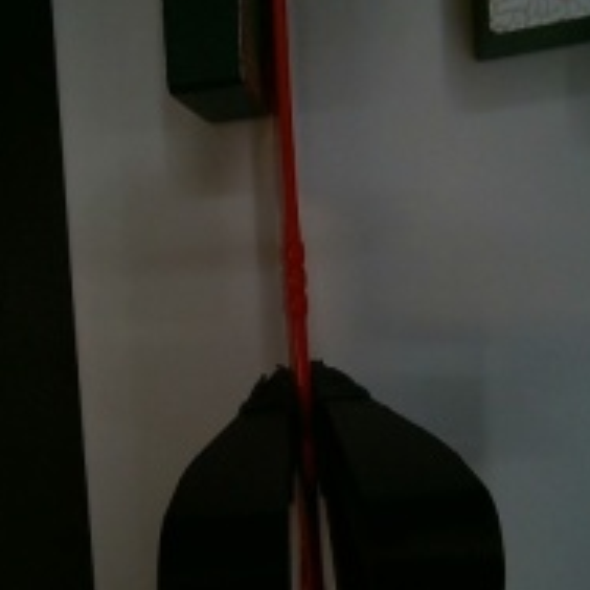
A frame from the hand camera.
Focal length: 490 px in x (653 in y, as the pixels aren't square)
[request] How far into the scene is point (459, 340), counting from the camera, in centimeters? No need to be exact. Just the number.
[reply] 15
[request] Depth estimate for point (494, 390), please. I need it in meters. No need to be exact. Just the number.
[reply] 0.15
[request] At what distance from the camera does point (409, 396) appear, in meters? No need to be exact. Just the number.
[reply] 0.15
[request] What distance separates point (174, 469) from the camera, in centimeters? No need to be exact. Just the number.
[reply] 16
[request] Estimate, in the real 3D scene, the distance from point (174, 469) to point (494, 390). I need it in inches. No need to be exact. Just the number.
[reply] 4
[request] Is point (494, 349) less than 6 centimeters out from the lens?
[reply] no
